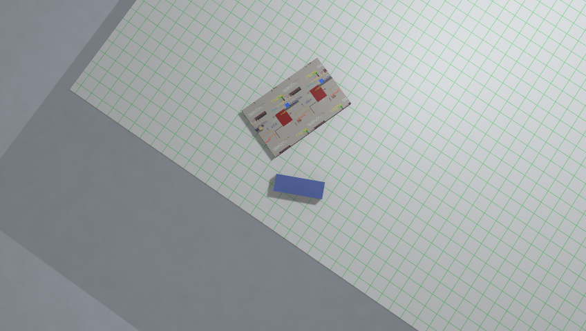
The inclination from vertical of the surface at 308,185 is 90 degrees.
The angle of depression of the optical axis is 86 degrees.
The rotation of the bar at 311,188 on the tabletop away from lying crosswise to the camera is 10 degrees.
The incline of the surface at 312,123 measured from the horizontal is 0 degrees.
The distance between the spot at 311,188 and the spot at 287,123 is 4 inches.
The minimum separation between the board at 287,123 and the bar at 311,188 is 1 inch.
